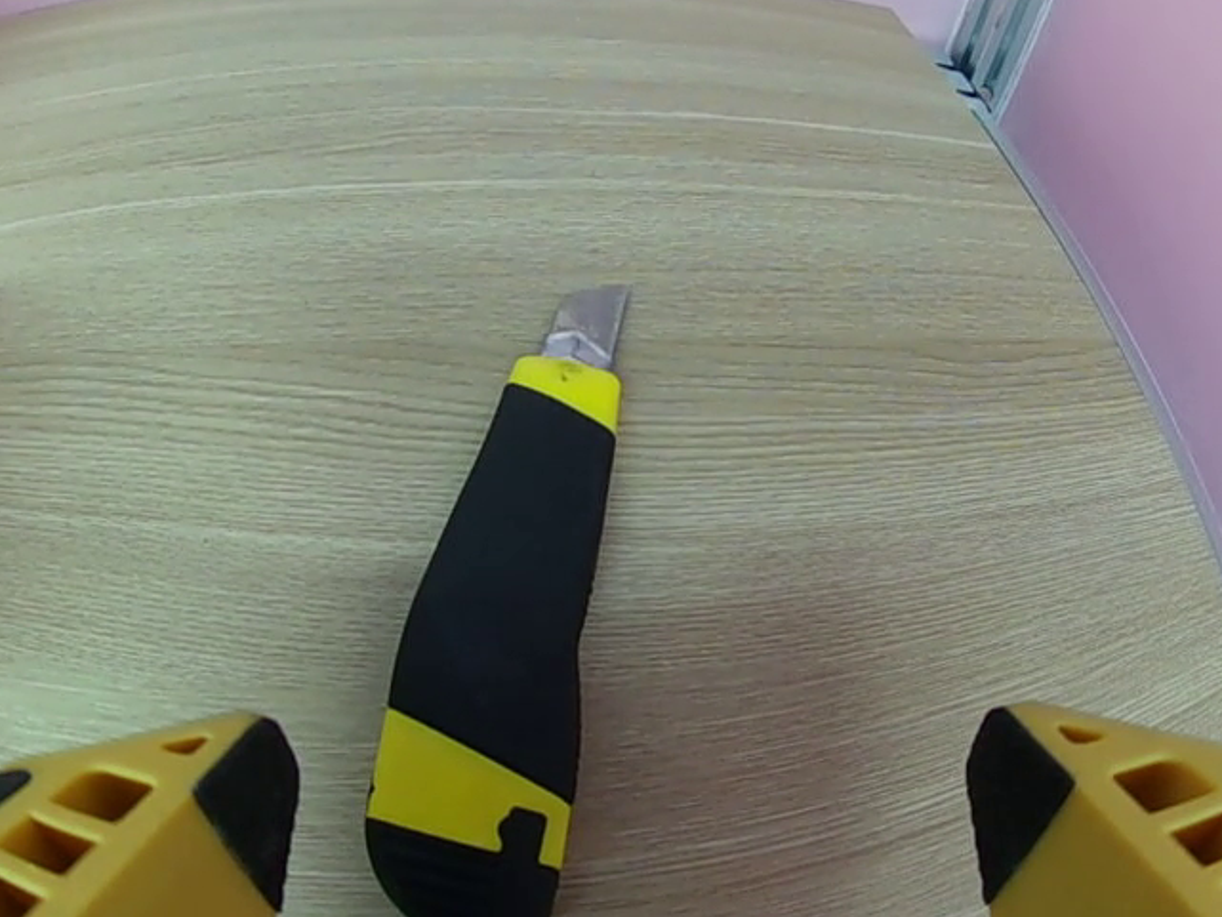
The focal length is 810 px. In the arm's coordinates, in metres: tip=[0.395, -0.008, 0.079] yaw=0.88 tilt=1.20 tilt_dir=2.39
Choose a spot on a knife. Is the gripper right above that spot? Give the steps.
Knife: pixel (498, 668)
Spot straight below the gripper: (579, 841)
Gap right in the image ≈ -0.018 m
Gap up in the image ≈ 0.032 m
Image right, in the arm's axes = (cos(yaw), sin(yaw)) = (cos(0.88), sin(0.88)) = (0.637, 0.771)
Image up, in the arm's axes = (-sin(yaw), cos(yaw)) = (-0.771, 0.637)
Move = gap right · image right + gap up · image up = -0.018 · (0.637, 0.771) + 0.032 · (-0.771, 0.637) = (-0.036, 0.007) m
Goal = tip + move = (0.395, -0.008) + (-0.036, 0.007) = (0.359, -0.001) m
Distance to move = √((-0.036)² + 0.007²) = 0.037 m
Lined up (within 0.02 m)? 0.037 ≥ 0.02, so no
